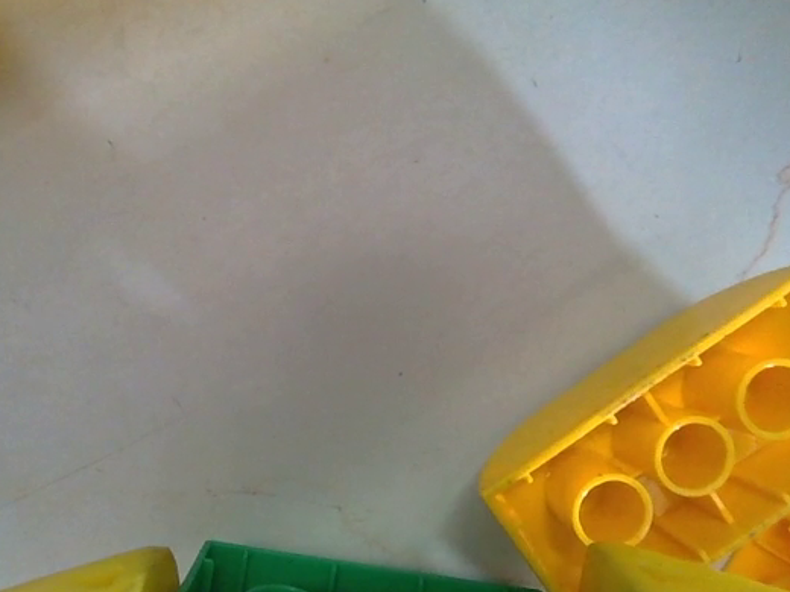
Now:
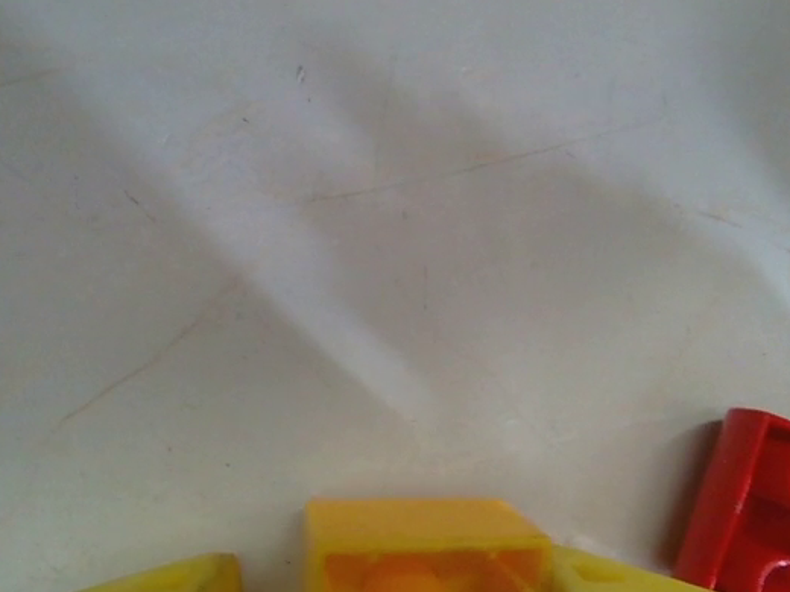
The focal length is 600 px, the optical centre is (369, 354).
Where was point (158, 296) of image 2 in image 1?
out of view
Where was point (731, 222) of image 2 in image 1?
[273, 496]
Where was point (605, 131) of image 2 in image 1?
[131, 446]
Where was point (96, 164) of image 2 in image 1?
out of view
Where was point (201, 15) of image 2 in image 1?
out of view
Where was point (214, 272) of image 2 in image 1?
out of view
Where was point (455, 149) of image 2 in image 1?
[2, 491]
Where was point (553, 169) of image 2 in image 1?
[91, 488]
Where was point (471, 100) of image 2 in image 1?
[7, 449]
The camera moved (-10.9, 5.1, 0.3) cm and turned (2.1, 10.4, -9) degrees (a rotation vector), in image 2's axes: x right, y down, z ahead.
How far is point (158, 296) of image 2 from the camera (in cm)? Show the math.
In image 1: out of view, so can't triangulate
Estimated depth ≈ 8.9 cm
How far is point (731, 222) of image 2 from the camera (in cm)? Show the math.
In image 1: (273, 496)
Lens distortion: small
With the camera's turn undone = (273, 496) rotated by (-2.1, -10.4, 9) degrees = (131, 501)
Parallax in x = 131 − 731 = -600 px
Pixels from centre = 131 − 369 = -238 px
Depth = (focal length × move right − pixels from centre × move ahead) / parallax = (600 × (-10.9) − (-238) × 0.3) / (-600) = (-6540 − (-71.4)) / (-600) = -6468.6 / (-600) = 10.8 cm
